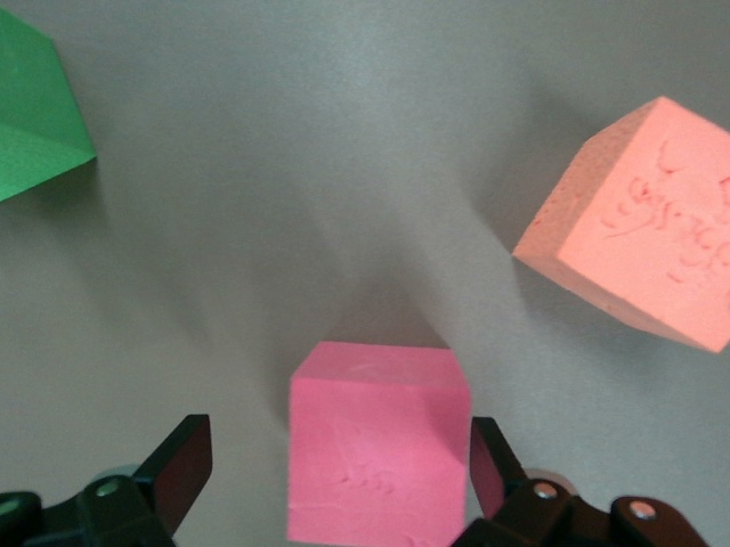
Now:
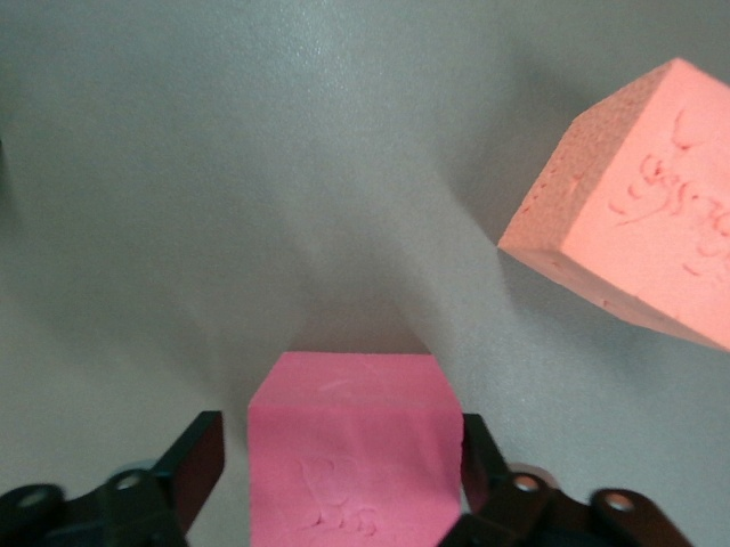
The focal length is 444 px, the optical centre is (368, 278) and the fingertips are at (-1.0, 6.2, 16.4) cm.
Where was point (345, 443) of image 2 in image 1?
[370, 414]
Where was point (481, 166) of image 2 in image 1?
[499, 184]
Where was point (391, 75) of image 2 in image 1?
[421, 104]
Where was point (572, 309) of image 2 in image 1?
[580, 313]
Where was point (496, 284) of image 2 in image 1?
[511, 288]
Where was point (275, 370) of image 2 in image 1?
[313, 355]
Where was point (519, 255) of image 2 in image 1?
[530, 263]
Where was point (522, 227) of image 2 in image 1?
[533, 237]
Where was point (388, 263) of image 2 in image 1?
[414, 267]
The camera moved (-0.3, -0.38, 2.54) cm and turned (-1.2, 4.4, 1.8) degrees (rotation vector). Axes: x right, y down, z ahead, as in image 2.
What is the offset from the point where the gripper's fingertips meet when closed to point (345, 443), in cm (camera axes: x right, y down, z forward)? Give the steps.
Same point in image 1: (370, 414)
Lens distortion: small
With the camera's turn undone = (370, 414) rotated by (1.2, -4.4, -1.8) degrees = (340, 405)
Parallax in y = 405 - 443 = -38 px
Pixels from centre = 405 - 278 = 127 px
Depth = (focal length * move down - pixels from centre * move ahead) / parallax = (444 * (-0.38) - 127 * 2.54) / (-38) = (-168.72 - 322.58) / (-38) = -491.3 / (-38) = 12.9 cm
Right of the camera = (x - centre x) * depth / focal length = (345 - 368) * 12.9 / 444 = -0.7 cm
Down from the camera = (y - centre y) * depth / focal length = (443 - 278) * 12.9 / 444 = 4.8 cm
Offset = (right, down, depth) - fingertips = (-0.7, 4.8, 12.9) - (-1.0, 6.2, 16.4) = (0.3, -1.4, -3.5) cm
Between the fingers? maybe
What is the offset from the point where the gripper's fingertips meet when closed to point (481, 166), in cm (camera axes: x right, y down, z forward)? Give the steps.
Same point in image 1: (499, 184)
Lens distortion: small
With the camera's turn undone = (499, 184) rotated by (1.2, -4.4, -1.8) degrees = (460, 173)
Parallax in x = 460 - 481 = -21 px
Pixels from centre = 460 - 368 = 92 px
Depth = (focal length * move right - pixels from centre * move ahead) / parallax = (444 * (-0.3) - 92 * 2.54) / (-21) = (-133.2 - 233.68) / (-21) = -366.88 / (-21) = 17.5 cm
Right of the camera = (x - centre x) * depth / focal length = (481 - 368) * 17.5 / 444 = 4.5 cm
Down from the camera = (y - centre y) * depth / focal length = (166 - 278) * 17.5 / 444 = -4.4 cm
Offset = (right, down, depth) - fingertips = (4.5, -4.4, 17.5) - (-1.0, 6.2, 16.4) = (5.5, -10.6, 1.1) cm
Between the fingers? no
